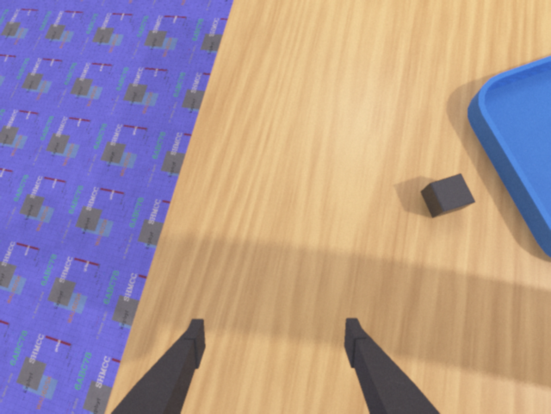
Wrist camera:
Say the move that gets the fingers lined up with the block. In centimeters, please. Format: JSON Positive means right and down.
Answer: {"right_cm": 12.5, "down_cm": -5.7}
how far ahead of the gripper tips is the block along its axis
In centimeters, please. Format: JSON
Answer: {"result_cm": 7.4}
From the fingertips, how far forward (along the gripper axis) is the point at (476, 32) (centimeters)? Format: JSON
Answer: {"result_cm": 16.2}
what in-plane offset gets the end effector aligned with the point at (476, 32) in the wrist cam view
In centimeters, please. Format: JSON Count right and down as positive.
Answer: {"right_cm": 18.4, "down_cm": -19.1}
